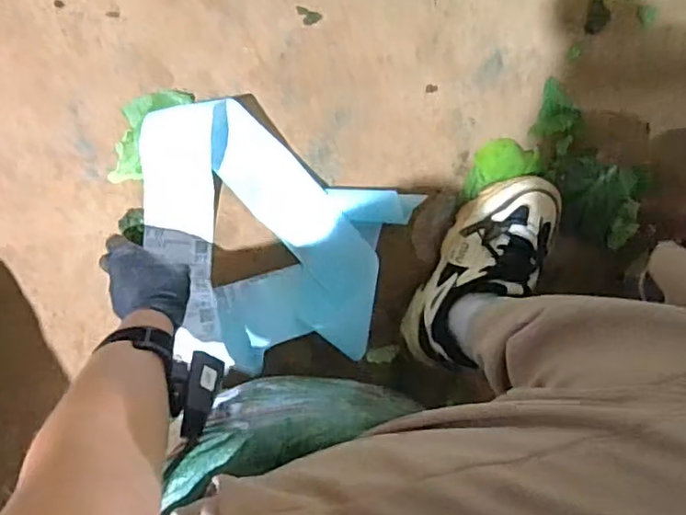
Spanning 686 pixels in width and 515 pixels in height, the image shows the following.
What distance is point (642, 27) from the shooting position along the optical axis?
2.214 ft

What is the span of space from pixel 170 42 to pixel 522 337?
46.5 centimetres

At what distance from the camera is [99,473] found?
1.004 ft

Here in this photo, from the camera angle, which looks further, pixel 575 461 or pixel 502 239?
pixel 502 239

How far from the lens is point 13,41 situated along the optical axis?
0.617 m

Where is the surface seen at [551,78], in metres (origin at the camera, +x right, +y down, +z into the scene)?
(0.231, -0.198, 0.669)

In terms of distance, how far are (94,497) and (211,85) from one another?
462mm

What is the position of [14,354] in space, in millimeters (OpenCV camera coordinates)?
(-358, 106, 657)

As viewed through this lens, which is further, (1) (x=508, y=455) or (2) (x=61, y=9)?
(2) (x=61, y=9)

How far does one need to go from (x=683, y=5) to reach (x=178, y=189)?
0.594m

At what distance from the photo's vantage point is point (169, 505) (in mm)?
424

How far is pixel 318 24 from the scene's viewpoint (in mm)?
641

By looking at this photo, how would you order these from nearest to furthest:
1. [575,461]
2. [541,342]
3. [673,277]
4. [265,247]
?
[575,461] → [541,342] → [673,277] → [265,247]

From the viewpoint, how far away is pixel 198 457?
17.39 inches

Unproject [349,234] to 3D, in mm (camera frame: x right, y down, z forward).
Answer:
(7, -24, 647)

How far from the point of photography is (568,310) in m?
0.401

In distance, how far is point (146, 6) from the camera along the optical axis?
2.054ft

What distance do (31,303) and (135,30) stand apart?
31.3 cm

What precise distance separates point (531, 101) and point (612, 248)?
19.3 centimetres

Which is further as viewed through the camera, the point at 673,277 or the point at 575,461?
the point at 673,277

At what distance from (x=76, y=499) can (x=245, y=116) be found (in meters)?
0.423

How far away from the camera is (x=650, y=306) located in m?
0.356

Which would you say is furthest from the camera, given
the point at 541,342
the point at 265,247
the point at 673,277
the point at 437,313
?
the point at 265,247
